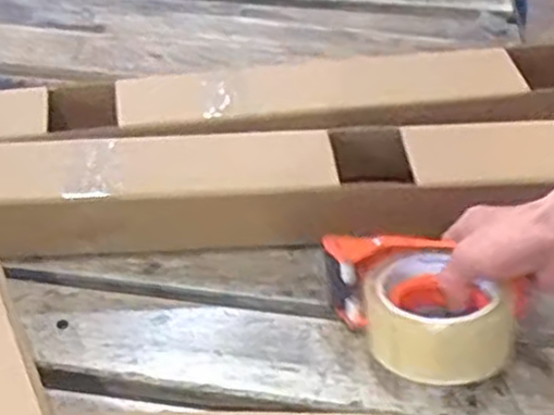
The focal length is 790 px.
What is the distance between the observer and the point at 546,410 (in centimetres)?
60.1

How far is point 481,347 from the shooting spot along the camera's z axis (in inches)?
22.56

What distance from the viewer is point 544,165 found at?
2.421 ft

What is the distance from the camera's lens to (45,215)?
2.115 feet

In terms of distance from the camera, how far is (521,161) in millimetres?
734

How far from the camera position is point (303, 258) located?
0.695 m

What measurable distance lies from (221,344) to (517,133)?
0.324m

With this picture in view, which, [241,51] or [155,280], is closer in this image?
[155,280]

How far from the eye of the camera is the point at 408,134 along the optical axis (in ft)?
2.331

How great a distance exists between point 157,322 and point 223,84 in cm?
23.7

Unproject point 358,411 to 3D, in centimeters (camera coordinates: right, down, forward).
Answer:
(5.8, 14.8, 58.3)

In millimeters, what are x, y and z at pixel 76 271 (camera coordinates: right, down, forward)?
(-172, 55, 667)

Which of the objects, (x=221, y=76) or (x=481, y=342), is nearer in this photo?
(x=481, y=342)

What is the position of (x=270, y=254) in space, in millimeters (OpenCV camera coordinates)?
(-6, 41, 692)

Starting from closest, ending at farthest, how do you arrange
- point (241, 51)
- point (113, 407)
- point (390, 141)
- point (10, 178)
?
point (113, 407)
point (10, 178)
point (390, 141)
point (241, 51)

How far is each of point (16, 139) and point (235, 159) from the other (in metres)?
0.190

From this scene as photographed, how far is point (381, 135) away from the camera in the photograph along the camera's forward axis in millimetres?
710

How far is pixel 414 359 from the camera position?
0.572 meters

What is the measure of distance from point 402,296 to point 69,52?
1.696 feet

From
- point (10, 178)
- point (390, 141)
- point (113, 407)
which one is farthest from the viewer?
point (390, 141)

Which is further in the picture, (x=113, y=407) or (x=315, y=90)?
(x=315, y=90)

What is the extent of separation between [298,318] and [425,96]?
0.794 ft

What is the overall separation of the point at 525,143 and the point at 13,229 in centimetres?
45.3
